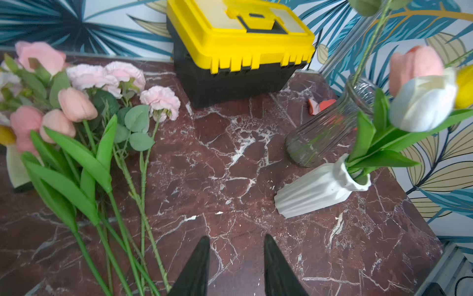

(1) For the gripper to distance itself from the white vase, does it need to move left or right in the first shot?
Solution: Left.
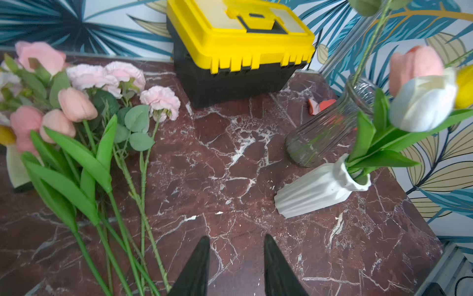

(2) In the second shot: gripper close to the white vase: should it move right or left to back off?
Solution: Left.
